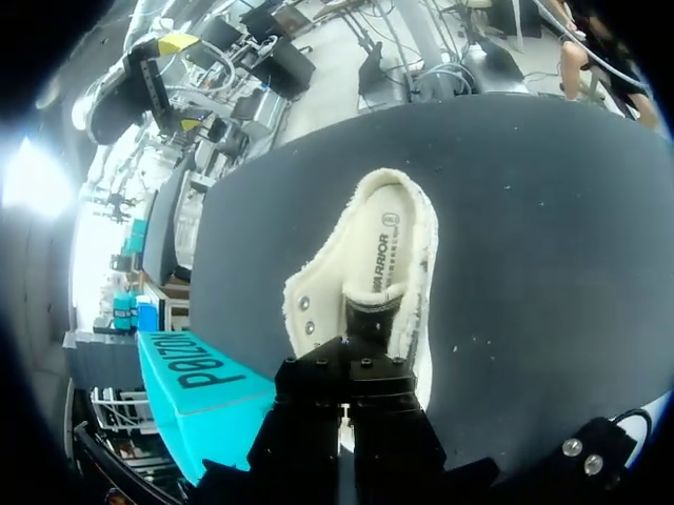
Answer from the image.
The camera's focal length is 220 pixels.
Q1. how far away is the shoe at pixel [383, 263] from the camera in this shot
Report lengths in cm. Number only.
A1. 18.6

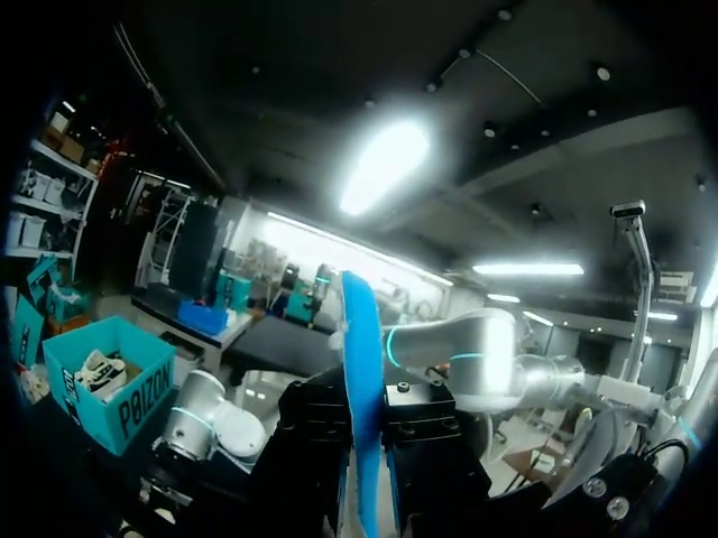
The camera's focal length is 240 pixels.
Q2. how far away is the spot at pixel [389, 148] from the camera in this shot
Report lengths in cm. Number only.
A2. 218.6

